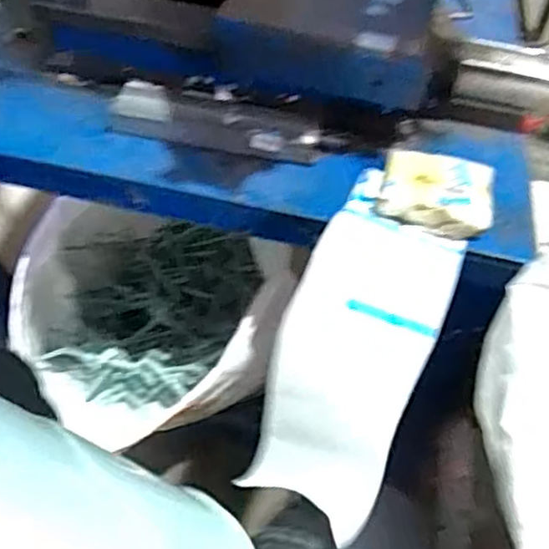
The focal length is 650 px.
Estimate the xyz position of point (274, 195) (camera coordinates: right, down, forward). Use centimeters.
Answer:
(0.1, -7.5, 59.7)

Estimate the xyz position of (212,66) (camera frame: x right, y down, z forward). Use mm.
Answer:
(-64, -216, 656)

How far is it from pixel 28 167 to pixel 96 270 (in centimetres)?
40.0

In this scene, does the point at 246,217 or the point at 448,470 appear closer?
the point at 246,217

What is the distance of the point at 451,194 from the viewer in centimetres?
57.2

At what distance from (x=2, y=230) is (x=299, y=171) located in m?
0.95

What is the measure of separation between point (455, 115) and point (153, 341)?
0.52 metres

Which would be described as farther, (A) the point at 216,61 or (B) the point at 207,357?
(B) the point at 207,357

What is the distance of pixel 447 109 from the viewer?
0.72 meters

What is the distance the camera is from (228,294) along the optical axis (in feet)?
3.52

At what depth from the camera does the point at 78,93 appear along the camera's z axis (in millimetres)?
684

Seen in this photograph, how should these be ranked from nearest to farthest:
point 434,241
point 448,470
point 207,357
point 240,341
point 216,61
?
point 434,241 < point 216,61 < point 240,341 < point 207,357 < point 448,470

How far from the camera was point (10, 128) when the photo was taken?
63.8 centimetres

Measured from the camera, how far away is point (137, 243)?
1.04m

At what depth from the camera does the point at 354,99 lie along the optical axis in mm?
629

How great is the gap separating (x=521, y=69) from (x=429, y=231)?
0.721 ft

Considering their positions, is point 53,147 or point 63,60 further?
point 63,60

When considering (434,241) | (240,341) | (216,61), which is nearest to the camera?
(434,241)

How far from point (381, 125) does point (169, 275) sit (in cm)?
47.1

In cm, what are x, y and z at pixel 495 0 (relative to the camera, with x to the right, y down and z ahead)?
(32.2, -39.8, 88.8)

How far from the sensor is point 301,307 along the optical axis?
0.52 m

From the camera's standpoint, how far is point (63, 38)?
0.66 m

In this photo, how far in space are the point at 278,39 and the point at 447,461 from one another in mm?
678
